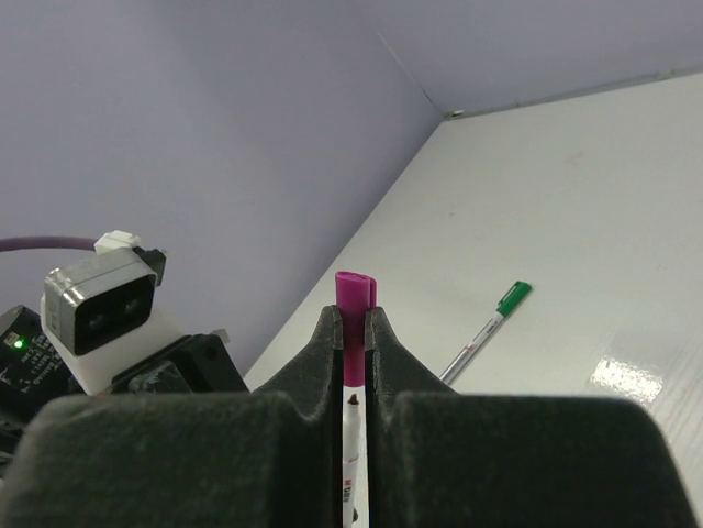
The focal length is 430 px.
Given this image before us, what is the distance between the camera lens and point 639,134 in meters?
0.460

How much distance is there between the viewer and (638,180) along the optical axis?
0.422 meters

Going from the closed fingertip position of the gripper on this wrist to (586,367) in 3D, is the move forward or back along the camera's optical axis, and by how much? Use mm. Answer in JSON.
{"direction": "forward", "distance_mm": 193}

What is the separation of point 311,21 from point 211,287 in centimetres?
49.5

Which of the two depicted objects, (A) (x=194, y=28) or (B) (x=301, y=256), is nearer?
(A) (x=194, y=28)

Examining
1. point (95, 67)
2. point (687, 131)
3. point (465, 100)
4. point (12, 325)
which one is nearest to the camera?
point (12, 325)

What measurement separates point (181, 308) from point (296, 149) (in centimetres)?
34.4

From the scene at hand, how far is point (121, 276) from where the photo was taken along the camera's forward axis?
20.0 centimetres

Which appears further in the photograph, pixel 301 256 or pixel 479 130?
pixel 301 256

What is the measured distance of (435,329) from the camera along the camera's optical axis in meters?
0.496

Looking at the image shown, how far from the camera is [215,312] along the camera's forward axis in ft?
2.515

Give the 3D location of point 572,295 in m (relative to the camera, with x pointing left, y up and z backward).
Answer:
(-0.197, -0.023, -0.394)

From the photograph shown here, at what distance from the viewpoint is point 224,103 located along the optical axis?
70.8cm

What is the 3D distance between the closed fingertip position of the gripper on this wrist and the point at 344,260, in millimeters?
635

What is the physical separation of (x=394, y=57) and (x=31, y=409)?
800 millimetres

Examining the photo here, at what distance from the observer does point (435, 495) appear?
30mm

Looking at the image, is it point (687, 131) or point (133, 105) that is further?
point (133, 105)

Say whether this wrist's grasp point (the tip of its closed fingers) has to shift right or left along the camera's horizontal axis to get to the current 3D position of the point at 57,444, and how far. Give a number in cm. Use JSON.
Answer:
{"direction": "left", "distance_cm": 2.2}

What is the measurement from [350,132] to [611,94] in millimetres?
433

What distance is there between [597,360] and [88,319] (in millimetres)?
348

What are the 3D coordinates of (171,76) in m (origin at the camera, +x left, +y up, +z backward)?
(0.293, 0.302, -0.669)

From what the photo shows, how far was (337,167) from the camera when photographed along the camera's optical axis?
81.3 centimetres

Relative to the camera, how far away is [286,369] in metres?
0.092

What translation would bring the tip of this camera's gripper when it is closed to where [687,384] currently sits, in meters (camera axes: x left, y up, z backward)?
(-0.222, -0.061, -0.137)

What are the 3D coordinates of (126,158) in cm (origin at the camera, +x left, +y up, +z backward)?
(36.0, 17.2, -66.3)

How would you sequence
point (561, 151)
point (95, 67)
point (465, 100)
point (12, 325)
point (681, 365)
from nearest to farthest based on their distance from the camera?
1. point (12, 325)
2. point (681, 365)
3. point (561, 151)
4. point (95, 67)
5. point (465, 100)

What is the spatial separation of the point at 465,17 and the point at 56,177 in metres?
0.652
